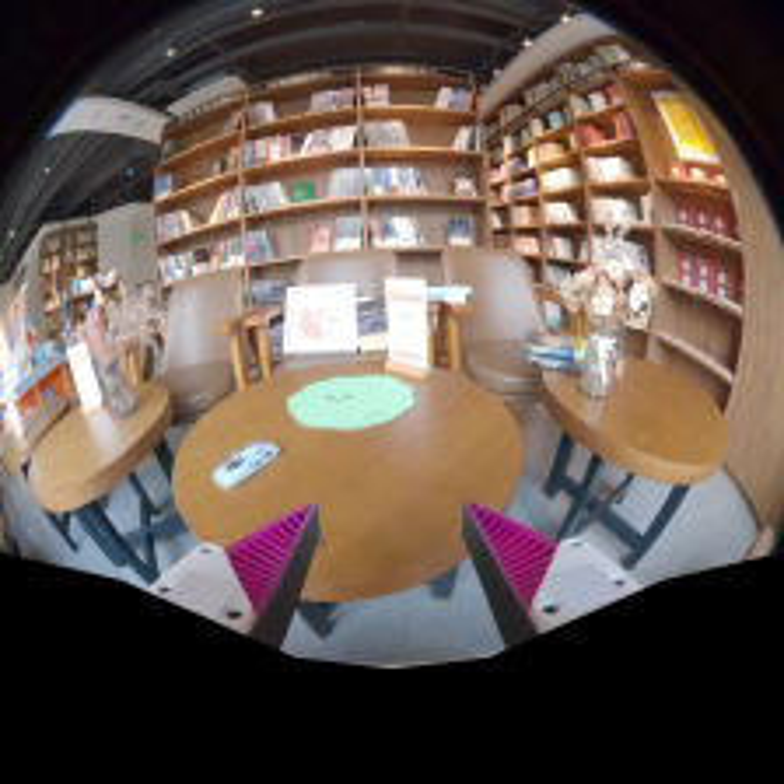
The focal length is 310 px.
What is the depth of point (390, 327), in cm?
70.6
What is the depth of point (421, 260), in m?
2.283
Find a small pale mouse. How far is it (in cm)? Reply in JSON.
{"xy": [246, 460], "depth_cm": 40.4}
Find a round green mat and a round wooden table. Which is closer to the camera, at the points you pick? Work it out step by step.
Round green mat: at (351, 404), depth ≈ 58.2 cm
Round wooden table: at (386, 484), depth ≈ 38.5 cm
Comparison: 38.5 < 58.2
Closer: round wooden table
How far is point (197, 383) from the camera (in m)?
0.980
